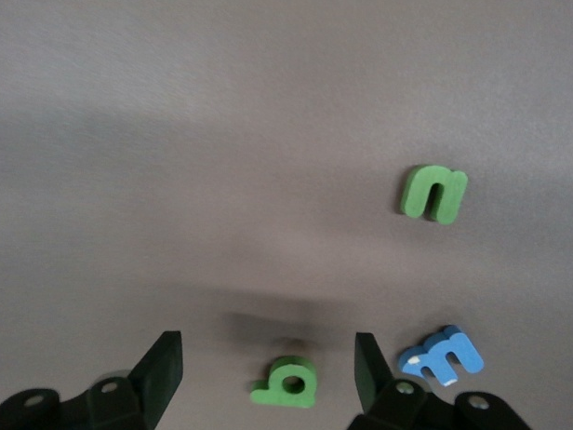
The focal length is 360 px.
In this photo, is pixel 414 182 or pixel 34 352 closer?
pixel 414 182

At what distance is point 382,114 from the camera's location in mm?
156

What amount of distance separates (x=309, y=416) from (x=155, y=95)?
0.175 metres

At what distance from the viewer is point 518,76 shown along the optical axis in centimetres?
15.1

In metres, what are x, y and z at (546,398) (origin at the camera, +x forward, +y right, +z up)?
(0.179, 0.132, -0.093)

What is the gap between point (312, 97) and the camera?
0.156 metres

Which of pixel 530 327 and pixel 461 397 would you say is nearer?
pixel 461 397

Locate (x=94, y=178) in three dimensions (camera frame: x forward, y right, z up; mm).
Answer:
(167, -89, 17)

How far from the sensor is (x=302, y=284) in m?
0.173

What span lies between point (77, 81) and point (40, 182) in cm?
5.0

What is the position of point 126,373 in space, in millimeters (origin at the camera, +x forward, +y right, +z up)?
(186, -83, -83)

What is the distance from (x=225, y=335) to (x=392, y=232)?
0.096m

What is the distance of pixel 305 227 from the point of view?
0.549 ft

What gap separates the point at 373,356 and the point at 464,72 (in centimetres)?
12.2

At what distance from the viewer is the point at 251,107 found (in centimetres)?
15.8

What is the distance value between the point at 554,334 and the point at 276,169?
15.7cm

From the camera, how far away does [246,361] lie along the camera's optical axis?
7.17 inches

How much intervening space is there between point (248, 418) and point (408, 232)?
12.8 centimetres

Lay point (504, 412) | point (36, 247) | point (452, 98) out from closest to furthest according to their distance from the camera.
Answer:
point (504, 412) → point (452, 98) → point (36, 247)

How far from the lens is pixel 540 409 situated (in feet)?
0.591

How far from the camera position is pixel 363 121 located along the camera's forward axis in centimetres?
15.7

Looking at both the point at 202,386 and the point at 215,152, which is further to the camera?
the point at 202,386

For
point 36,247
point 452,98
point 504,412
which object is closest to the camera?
point 504,412
